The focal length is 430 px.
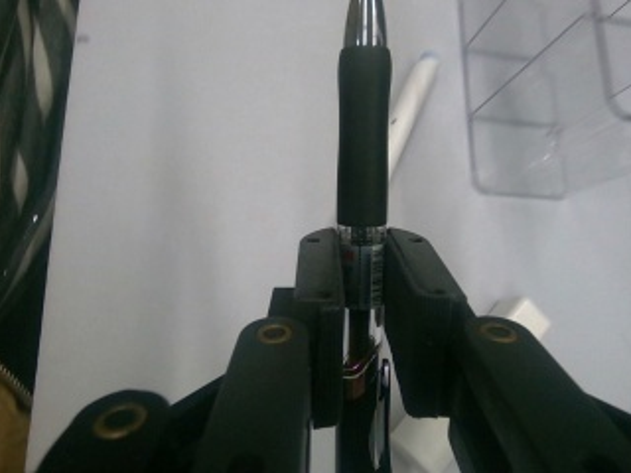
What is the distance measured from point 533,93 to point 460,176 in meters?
0.055

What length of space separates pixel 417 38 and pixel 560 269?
14.7 cm

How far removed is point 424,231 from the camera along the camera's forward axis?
0.213m

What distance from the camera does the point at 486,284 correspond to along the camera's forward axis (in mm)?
214

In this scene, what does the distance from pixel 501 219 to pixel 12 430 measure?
10.10 inches

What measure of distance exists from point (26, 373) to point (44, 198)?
0.302 ft

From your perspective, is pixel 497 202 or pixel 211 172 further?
pixel 497 202

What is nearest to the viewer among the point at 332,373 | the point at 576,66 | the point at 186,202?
the point at 332,373

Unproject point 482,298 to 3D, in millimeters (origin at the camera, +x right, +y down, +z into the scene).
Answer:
(83, 31, 212)

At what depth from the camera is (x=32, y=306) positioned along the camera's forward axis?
0.232 metres

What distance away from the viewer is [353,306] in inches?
3.58

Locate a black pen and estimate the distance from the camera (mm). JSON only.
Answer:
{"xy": [365, 138], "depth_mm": 80}

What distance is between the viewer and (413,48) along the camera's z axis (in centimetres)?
23.5

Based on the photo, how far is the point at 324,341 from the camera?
2.75 inches

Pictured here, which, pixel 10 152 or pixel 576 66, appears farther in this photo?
pixel 10 152

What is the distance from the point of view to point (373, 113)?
80 mm

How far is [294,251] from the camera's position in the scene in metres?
0.198

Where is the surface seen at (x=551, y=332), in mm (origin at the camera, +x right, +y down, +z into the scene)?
(120, 49, 216)
